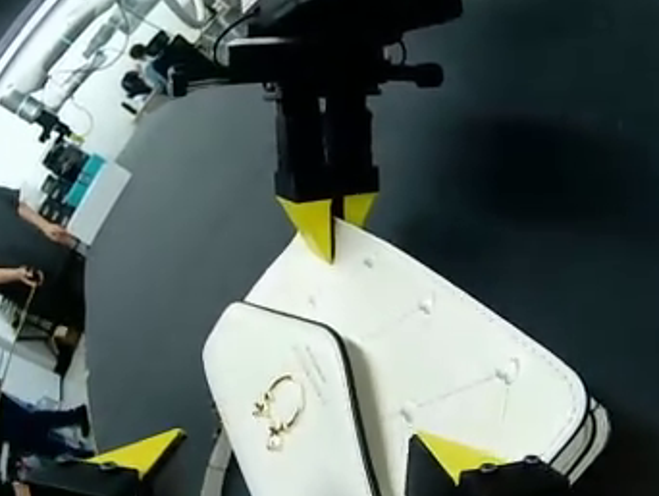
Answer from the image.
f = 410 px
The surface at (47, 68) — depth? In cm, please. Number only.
116.1
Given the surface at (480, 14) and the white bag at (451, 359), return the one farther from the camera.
surface at (480, 14)
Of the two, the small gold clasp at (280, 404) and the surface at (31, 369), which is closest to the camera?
small gold clasp at (280, 404)
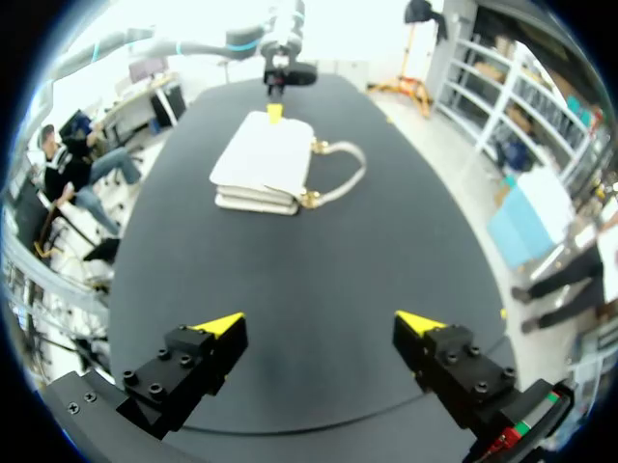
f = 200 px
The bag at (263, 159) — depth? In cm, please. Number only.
28.7
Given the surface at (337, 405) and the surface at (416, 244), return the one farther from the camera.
surface at (416, 244)
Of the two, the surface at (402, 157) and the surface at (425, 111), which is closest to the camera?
surface at (402, 157)
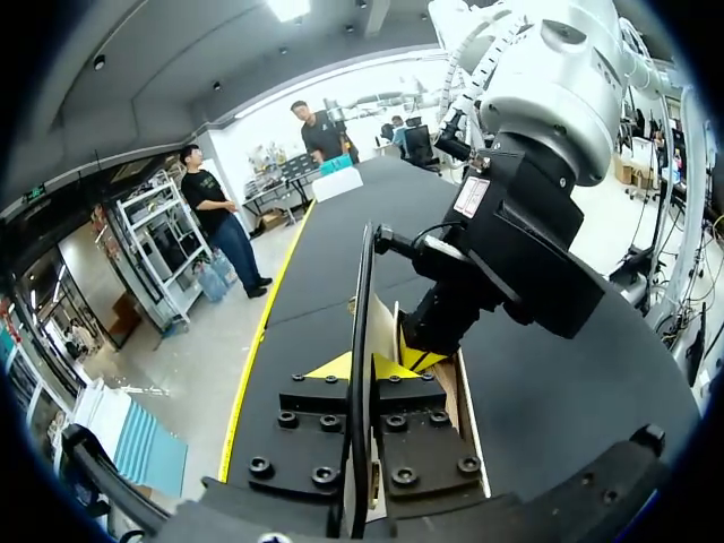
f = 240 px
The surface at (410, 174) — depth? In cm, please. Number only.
132.9
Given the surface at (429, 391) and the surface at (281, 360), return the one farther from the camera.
surface at (281, 360)
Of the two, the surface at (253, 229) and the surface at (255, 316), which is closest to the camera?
surface at (255, 316)
